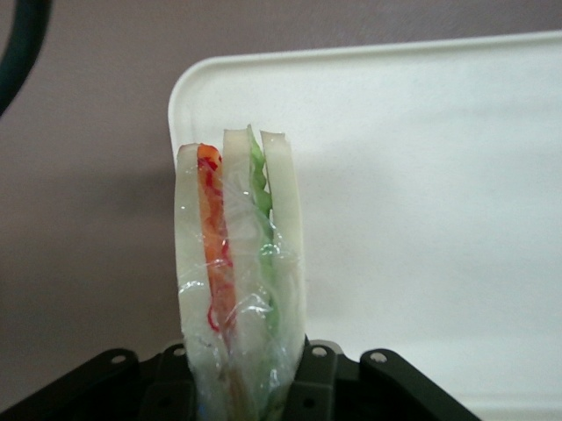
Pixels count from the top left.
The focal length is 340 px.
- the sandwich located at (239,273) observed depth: 109 millimetres.
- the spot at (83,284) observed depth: 256 millimetres.
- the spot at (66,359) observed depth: 275 millimetres.
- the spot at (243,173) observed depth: 123 millimetres.
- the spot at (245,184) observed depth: 120 millimetres.
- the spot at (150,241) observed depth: 243 millimetres.
